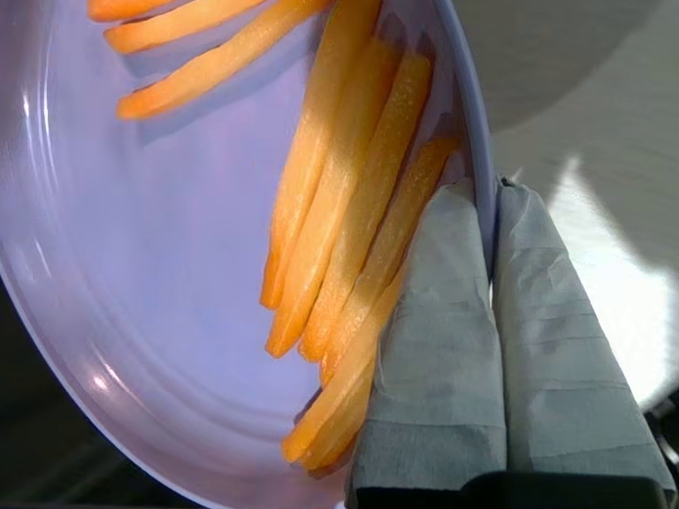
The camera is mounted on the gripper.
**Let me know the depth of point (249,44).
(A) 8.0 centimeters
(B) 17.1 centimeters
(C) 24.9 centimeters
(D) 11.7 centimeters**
B

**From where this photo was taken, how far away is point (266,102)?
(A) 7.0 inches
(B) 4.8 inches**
A

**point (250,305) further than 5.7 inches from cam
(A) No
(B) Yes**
B

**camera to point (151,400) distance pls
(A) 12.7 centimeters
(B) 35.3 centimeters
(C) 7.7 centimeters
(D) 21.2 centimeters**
D

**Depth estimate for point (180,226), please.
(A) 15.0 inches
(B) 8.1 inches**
B

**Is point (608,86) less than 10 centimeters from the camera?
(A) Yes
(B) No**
B

